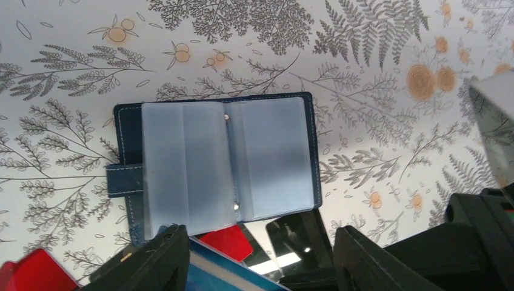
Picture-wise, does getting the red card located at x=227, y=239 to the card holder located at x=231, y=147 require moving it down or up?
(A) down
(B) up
B
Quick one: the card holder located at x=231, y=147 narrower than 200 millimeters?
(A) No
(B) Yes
B
